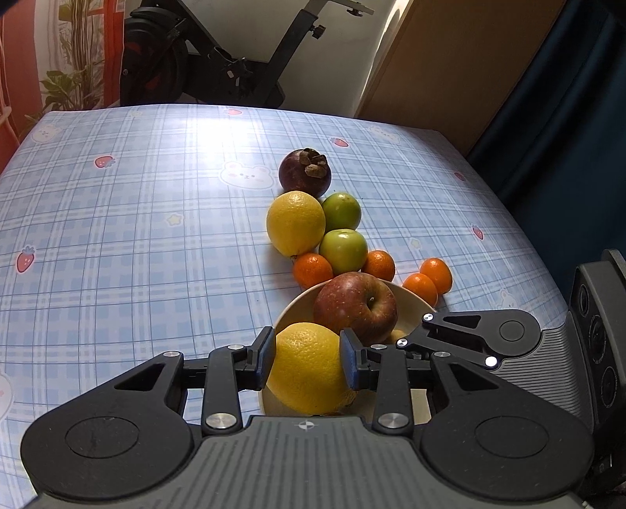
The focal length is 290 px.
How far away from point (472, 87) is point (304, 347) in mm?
730

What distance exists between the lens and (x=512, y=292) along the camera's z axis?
1.220ft

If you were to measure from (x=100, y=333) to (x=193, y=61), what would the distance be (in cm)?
107.6

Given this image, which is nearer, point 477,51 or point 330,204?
point 330,204

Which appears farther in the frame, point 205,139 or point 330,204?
point 205,139

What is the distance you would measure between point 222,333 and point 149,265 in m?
0.093

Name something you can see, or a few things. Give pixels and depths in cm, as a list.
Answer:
- yellow citrus fruit (309, 368): 14.1 cm
- red apple (355, 307): 20.5 cm
- cream bowl (292, 309): 22.9 cm
- dark purple mangosteen (305, 172): 29.6 cm
- desk (117, 243): 23.9 cm

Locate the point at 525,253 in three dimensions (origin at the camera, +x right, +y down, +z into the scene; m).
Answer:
(0.425, -0.022, 0.454)

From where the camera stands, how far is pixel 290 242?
0.844 ft

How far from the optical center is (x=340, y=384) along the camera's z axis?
0.142 meters

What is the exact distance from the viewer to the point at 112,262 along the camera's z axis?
227 millimetres

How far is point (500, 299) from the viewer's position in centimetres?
35.5

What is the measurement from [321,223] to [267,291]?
0.079 meters

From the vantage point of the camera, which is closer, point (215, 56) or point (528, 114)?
point (528, 114)

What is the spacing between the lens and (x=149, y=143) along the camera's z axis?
325 mm

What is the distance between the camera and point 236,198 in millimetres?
313

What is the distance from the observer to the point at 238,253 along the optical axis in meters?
0.275

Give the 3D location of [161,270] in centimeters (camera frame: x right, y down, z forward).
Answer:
(-13.1, 0.5, 23.9)
